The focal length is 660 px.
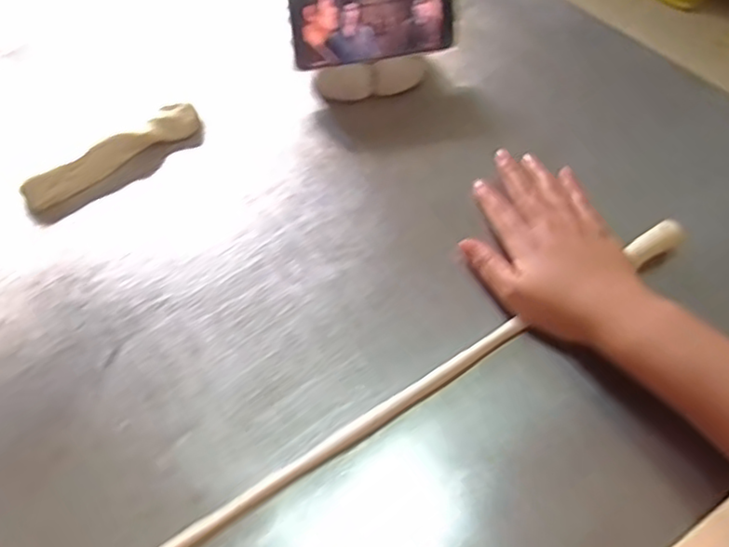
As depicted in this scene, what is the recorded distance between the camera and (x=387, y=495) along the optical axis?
1.399 feet

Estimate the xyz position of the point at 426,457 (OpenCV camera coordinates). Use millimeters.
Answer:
(38, 119, 442)

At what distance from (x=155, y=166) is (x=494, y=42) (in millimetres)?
361

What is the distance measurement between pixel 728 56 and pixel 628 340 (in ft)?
5.423

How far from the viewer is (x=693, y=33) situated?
1821 mm

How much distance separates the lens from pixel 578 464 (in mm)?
453

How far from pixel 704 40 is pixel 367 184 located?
5.208 ft

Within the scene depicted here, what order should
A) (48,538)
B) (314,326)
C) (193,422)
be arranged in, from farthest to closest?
(314,326) > (193,422) > (48,538)

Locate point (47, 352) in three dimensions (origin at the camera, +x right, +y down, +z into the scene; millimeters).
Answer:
(-237, 59, 466)

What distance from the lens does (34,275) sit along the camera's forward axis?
50.3cm

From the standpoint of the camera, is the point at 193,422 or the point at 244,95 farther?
the point at 244,95

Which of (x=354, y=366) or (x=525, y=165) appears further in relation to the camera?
(x=525, y=165)

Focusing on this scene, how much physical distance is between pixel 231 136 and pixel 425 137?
0.178 metres

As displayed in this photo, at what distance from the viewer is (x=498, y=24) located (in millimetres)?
692

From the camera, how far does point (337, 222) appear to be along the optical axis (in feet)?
1.775

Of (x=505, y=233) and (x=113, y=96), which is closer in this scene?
(x=505, y=233)

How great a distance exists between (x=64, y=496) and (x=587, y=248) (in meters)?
0.392

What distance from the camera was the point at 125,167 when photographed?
0.563 m

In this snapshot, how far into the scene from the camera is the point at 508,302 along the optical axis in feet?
1.612

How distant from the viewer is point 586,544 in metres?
0.429

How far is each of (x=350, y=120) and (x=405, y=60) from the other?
7.5 cm

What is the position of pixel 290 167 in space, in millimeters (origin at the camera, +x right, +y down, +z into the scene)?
(-66, -93, 570)

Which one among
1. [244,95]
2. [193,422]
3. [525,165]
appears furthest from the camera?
[244,95]
